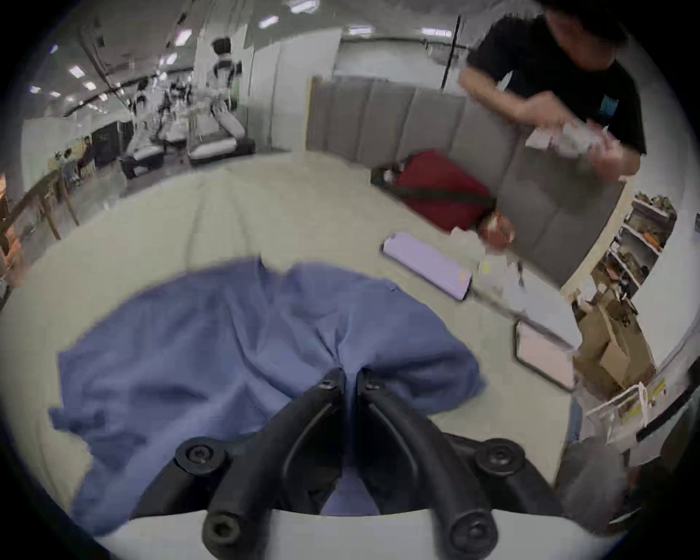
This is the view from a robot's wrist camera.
What's the camera's distance to the spot at (346, 136)? Around 625 mm.
What's the distance to the spot at (492, 132) from the camera position? Looks like 342 mm.
Who's closer to the camera, the spot at (438, 210) or the spot at (342, 119)? The spot at (438, 210) is nearer the lens.
Estimate depth: the spot at (375, 101). Looks like 489 mm.
What's the length of the vector from the spot at (520, 176) to the spot at (362, 136)? Looks like 497 mm.
what is distance between the spot at (375, 101) and the spot at (342, 119) Around 149 mm.
Which is the more faraway one, the spot at (362, 136) or the spot at (520, 176)? The spot at (362, 136) is further away.
